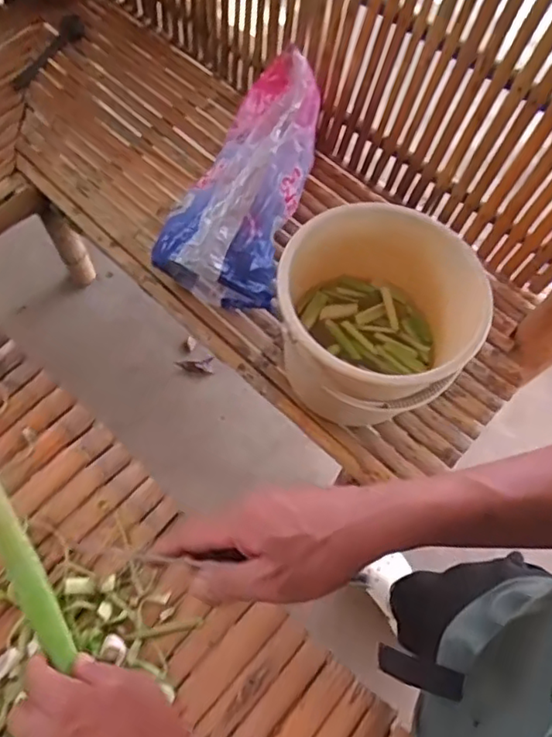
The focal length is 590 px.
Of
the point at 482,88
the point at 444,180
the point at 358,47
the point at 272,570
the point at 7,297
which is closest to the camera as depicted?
the point at 272,570

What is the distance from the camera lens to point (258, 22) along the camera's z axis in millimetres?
1208

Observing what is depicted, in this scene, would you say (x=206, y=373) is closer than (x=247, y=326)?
No

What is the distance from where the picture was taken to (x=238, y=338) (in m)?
1.140

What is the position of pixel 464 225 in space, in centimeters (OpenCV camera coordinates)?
(38.5, -29.1, 121.3)

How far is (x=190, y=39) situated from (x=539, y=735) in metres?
1.479

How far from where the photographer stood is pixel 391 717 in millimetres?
609

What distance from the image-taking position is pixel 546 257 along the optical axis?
1.156 meters

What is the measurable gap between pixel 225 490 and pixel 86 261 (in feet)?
2.312

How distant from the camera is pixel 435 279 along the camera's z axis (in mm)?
1012

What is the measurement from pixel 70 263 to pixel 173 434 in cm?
52.0

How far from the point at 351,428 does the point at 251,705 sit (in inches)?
21.87

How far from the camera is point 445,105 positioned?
3.540ft

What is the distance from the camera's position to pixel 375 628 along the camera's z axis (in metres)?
0.638

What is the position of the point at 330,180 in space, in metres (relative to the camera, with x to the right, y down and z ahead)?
(0.122, -0.417, 1.304)

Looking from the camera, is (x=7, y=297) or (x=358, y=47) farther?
(x=7, y=297)

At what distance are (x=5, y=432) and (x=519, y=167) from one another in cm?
95.2

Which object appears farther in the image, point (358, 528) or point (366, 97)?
point (366, 97)

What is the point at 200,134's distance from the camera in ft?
4.383

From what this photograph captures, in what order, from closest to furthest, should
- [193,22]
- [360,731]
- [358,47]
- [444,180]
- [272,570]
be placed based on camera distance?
[272,570], [360,731], [358,47], [444,180], [193,22]

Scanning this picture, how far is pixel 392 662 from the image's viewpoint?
0.558 m

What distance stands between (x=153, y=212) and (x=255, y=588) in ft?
3.376

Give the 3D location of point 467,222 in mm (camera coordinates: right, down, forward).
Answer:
(385, -296, 1201)
